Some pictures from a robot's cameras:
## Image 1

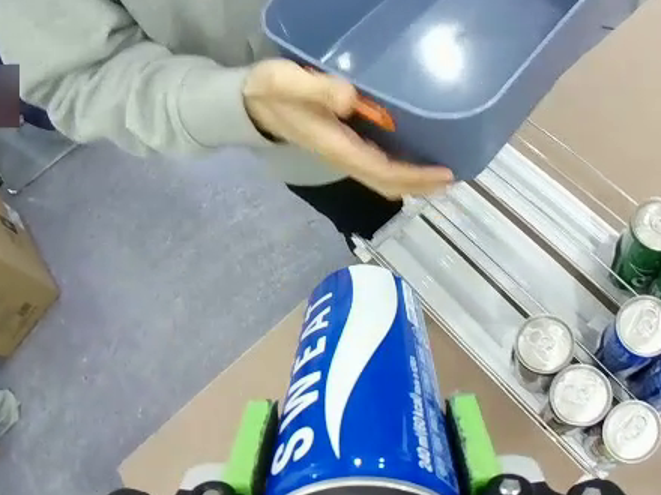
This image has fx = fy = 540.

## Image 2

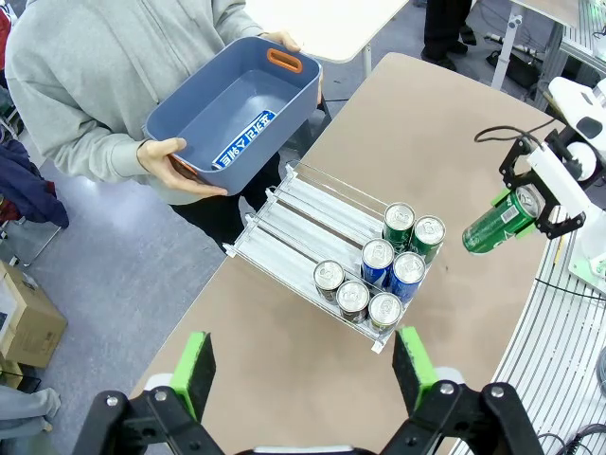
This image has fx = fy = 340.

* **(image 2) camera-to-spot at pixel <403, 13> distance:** 2423 mm
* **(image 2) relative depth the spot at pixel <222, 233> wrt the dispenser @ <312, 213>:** 305 mm
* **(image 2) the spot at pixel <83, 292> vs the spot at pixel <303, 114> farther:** The spot at pixel <83, 292>
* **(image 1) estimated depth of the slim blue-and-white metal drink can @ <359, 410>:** 121 mm
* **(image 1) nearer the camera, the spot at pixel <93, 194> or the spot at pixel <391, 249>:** The spot at pixel <391, 249>
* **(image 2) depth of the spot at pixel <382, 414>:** 543 mm
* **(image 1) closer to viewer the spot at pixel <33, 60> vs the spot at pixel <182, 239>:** The spot at pixel <33, 60>
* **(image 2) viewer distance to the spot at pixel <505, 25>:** 2217 mm
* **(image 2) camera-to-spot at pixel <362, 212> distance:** 713 mm
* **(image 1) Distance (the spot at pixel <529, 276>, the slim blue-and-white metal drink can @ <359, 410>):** 492 mm
